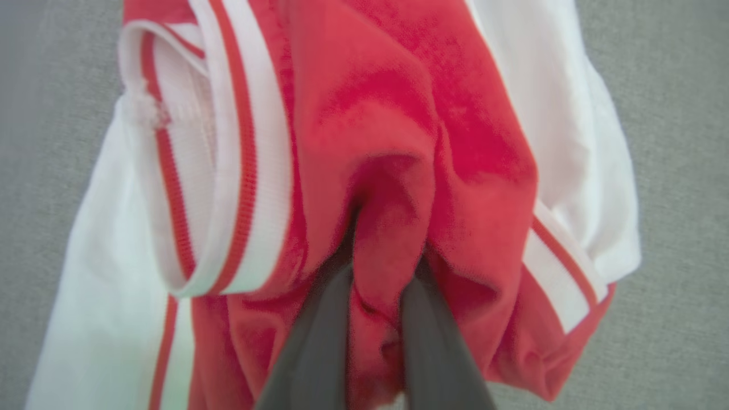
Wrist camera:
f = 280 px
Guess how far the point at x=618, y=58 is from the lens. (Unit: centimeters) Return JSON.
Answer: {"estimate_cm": 11.3}
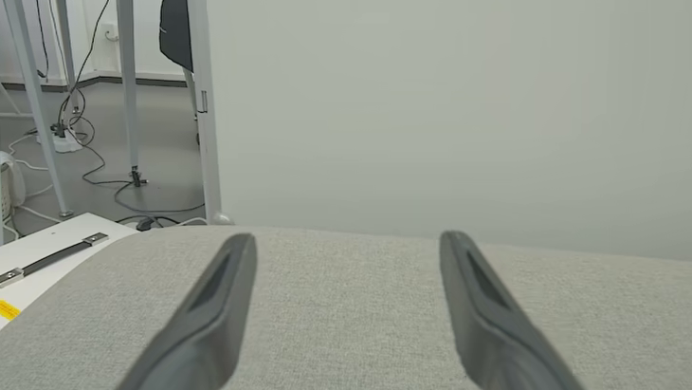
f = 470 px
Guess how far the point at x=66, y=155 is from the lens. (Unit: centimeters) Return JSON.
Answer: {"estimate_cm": 159.7}
